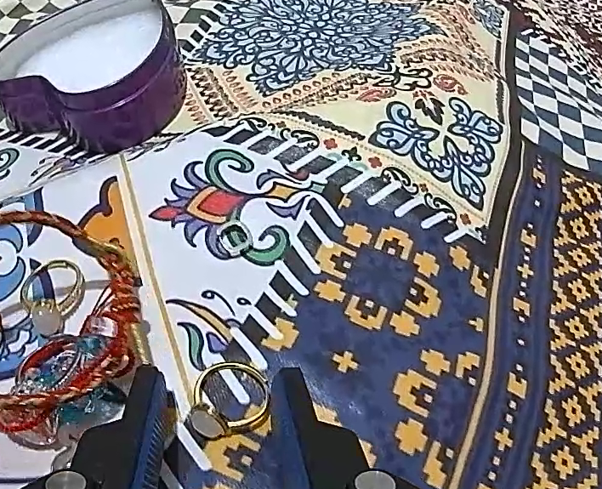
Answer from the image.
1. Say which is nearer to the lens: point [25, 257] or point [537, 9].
point [25, 257]
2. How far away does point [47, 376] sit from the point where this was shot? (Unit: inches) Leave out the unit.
4.7
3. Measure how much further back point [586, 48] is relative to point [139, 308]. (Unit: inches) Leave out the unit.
8.7
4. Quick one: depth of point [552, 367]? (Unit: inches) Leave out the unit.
6.1
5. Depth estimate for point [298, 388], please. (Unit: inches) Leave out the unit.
4.4
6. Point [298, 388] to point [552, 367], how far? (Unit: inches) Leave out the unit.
3.7
